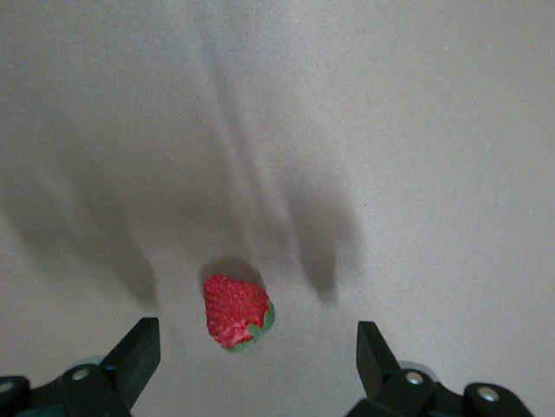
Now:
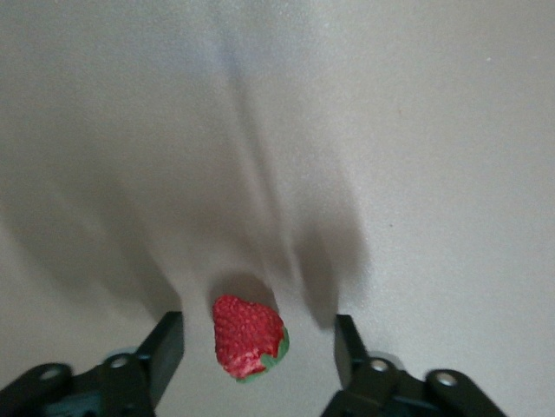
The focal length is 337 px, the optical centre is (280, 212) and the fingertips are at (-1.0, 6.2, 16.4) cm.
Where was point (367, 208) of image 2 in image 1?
[342, 189]
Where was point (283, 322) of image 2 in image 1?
[268, 297]
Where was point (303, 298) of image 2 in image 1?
[288, 276]
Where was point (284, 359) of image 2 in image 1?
[270, 329]
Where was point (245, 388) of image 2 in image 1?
[237, 361]
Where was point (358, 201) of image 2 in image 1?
[334, 183]
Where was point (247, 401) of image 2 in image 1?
[239, 373]
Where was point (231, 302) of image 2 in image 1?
[220, 280]
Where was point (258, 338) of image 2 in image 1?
[245, 310]
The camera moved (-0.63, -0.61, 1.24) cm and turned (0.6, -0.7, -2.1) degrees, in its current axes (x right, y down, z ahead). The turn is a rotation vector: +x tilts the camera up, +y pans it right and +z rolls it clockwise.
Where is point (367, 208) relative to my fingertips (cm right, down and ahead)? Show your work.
In image 1: (342, 189)
Lens distortion: small
With the camera's turn undone = (342, 189) rotated by (-0.6, 0.7, 2.1) degrees = (347, 195)
Shift in x = 347 - 367 = -20 px
Pixels from centre = 347 - 280 = 67 px
Depth = (focal length × move right - pixels from centre × move ahead) / shift = (337 × (-0.63) - 67 × 1.24) / (-20) = (-212.31 - 83.08) / (-20) = -295.39 / (-20) = 14.8 cm
Right of the camera = (x - centre x) × depth / focal length = (367 - 280) × 14.8 / 337 = 3.8 cm
Down from the camera = (y - centre y) × depth / focal length = (208 - 212) × 14.8 / 337 = -0.2 cm
Offset = (right, down, depth) - fingertips = (3.8, -0.2, 14.8) - (-1.0, 6.2, 16.4) = (4.8, -6.4, -1.6) cm
Is that point where the fingertips would close? no
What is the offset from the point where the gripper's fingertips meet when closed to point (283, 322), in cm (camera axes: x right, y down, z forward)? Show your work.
In image 1: (268, 297)
Lens distortion: small
With the camera's turn undone = (268, 297) rotated by (-0.6, 0.7, 2.1) degrees = (269, 300)
Shift in y = 300 - 322 = -22 px
Pixels from centre = 300 - 212 = 88 px
Depth = (focal length × move down - pixels from centre × move ahead) / shift = (337 × (-0.61) - 88 × 1.24) / (-22) = (-205.57 - 109.12) / (-22) = -314.69 / (-22) = 14.3 cm
Right of the camera = (x - centre x) × depth / focal length = (283 - 280) × 14.3 / 337 = 0.1 cm
Down from the camera = (y - centre y) × depth / focal length = (322 - 212) × 14.3 / 337 = 4.7 cm
Offset = (right, down, depth) - fingertips = (0.1, 4.7, 14.3) - (-1.0, 6.2, 16.4) = (1.1, -1.5, -2.1) cm
Is that point where the fingertips would close? maybe
